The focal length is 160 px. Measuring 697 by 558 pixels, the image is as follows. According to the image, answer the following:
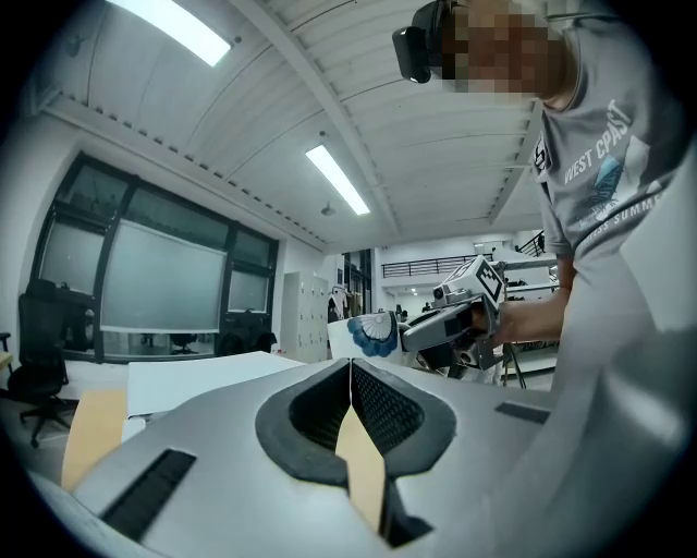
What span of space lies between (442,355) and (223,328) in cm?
288.6

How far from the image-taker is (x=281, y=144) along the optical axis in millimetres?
1459

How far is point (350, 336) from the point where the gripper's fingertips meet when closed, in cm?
3.8

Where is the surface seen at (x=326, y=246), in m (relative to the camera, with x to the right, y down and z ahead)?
(-0.605, -0.853, 4.214)

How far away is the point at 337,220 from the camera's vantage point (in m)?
3.16

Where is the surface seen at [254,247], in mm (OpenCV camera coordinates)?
(-1835, -612, 2899)

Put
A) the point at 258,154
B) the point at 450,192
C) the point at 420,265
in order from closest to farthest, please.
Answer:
the point at 258,154
the point at 450,192
the point at 420,265

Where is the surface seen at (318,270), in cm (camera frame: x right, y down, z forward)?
(-76.0, -21.6, 400.8)

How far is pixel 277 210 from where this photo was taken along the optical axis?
2.76 m

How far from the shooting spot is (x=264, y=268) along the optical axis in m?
2.92

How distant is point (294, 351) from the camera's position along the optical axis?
8.413 feet

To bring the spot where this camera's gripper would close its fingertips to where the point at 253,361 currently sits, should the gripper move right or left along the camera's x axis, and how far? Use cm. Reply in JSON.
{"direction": "left", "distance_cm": 32.3}

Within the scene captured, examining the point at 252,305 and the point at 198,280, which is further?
the point at 252,305

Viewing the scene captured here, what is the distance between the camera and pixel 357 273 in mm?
4791

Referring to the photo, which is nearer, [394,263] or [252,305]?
[252,305]

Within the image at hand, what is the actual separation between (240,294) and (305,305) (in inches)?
45.12

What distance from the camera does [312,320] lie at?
9.832ft

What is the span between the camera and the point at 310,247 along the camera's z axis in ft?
12.44

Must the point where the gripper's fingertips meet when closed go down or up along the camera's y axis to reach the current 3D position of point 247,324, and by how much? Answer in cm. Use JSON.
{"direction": "down", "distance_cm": 29.8}

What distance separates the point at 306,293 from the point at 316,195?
167.4 centimetres

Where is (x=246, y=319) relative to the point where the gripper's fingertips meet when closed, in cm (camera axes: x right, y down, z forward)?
(-82.7, 26.8, 106.3)

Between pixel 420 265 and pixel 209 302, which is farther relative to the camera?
pixel 420 265

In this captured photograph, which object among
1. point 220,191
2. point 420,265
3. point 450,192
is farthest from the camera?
point 420,265

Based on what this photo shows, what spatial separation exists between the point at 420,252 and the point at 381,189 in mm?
3180

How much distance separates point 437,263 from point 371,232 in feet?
7.49

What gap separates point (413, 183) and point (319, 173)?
132.2 centimetres

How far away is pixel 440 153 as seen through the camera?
59.76 inches
